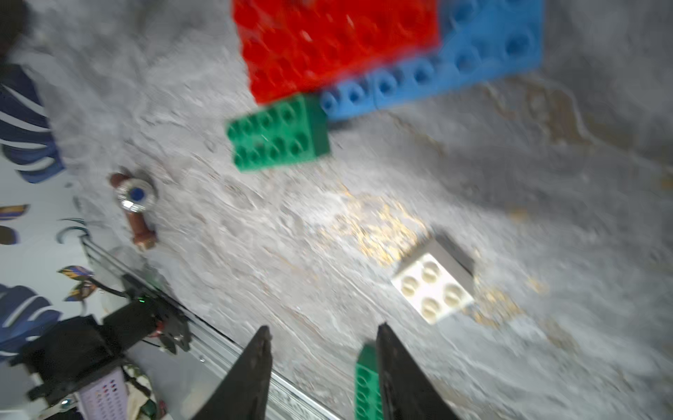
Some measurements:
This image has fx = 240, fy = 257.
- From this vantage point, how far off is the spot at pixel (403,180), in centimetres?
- ~14.6 centimetres
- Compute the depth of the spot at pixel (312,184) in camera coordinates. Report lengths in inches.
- ~7.1 inches
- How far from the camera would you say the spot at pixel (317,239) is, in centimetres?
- ~19.4 centimetres
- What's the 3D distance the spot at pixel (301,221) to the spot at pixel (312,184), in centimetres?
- ~3.3 centimetres
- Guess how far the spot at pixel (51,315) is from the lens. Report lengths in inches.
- ~20.8 inches
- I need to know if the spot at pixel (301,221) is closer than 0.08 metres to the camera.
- No
